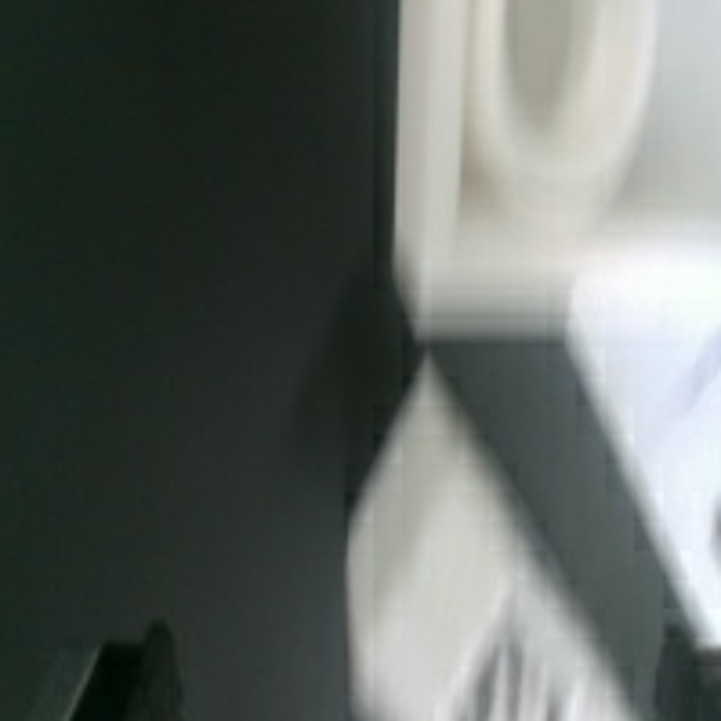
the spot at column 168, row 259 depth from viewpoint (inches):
5.3
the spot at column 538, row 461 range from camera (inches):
6.0
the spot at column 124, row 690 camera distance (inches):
2.9
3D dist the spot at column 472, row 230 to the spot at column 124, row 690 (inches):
3.9
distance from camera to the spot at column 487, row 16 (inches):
5.2
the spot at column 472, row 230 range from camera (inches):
5.6
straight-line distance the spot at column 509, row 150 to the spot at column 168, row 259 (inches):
3.2
